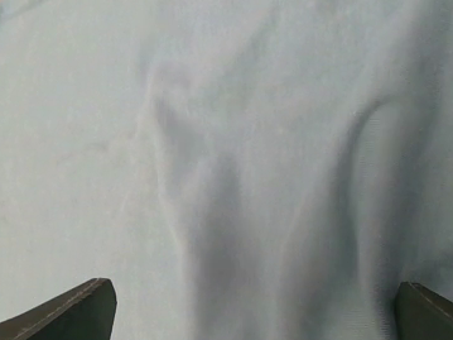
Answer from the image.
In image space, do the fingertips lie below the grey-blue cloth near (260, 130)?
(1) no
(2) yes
(2)
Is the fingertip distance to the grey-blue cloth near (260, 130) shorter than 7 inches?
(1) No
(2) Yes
(2)
